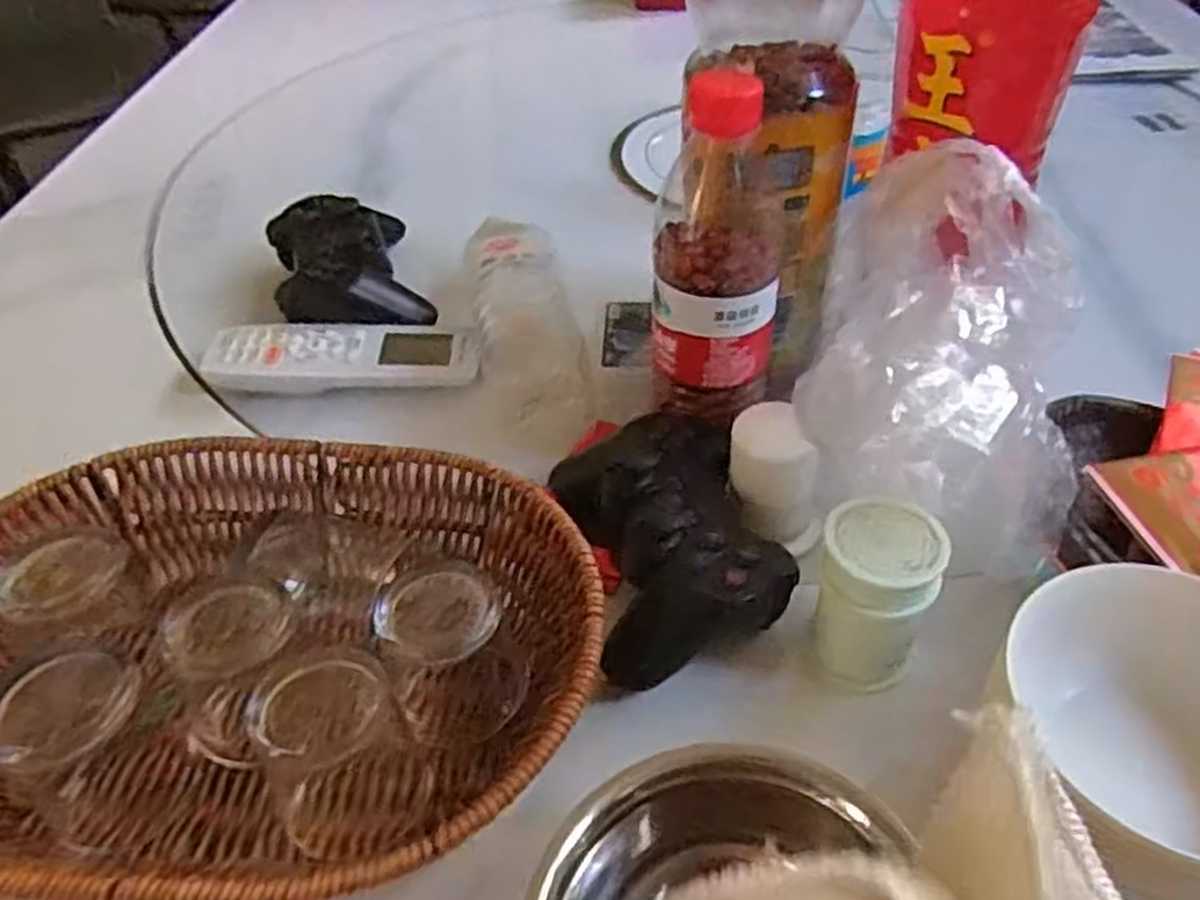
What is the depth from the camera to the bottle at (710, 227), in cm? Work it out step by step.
Edges: (722, 67), (722, 429)
Physical size across the view ≈ 17.8 cm
Apparent size = 429 - 67 = 362 px
Focal length ≈ 900 px
Distance = focal length × physical size / apparent size = 900 × 17.8 / 362 = 44.3 cm
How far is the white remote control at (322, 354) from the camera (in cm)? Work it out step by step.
Edges: (201, 358), (479, 358)
Physical size across the view ≈ 17.1 cm
Apparent size = 479 - 201 = 278 px
Distance = focal length × physical size / apparent size = 900 × 17.1 / 278 = 55.4 cm
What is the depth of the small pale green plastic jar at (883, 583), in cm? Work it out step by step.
Edges: (873, 498), (873, 690)
Physical size across the view ≈ 8.2 cm
Apparent size = 690 - 498 = 192 px
Distance = focal length × physical size / apparent size = 900 × 8.2 / 192 = 38.4 cm
